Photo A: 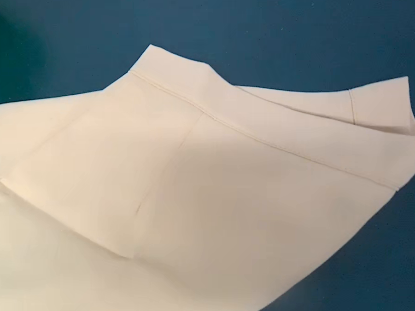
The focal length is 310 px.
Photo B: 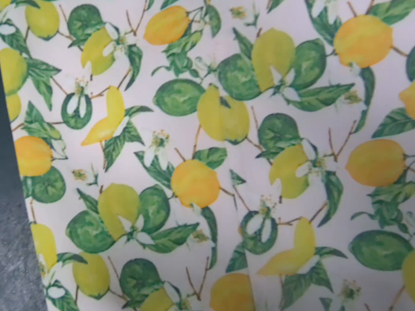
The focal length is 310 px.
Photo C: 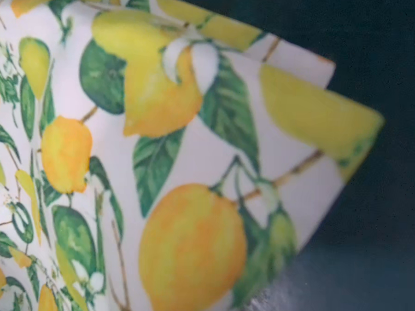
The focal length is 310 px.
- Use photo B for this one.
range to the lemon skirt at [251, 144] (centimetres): 16.8
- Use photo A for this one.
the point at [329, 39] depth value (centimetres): 33.0
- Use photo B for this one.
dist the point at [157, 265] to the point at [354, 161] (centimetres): 10.6
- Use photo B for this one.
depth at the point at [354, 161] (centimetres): 17.3
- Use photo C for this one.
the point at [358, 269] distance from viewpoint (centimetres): 14.1
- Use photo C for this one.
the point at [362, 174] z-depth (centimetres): 13.7
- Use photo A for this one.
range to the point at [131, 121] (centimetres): 28.8
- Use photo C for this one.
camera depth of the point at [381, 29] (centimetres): 13.2
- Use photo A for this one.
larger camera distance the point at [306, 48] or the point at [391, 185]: point at [306, 48]
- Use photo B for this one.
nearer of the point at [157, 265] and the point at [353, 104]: point at [157, 265]
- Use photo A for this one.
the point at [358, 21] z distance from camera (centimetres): 33.8
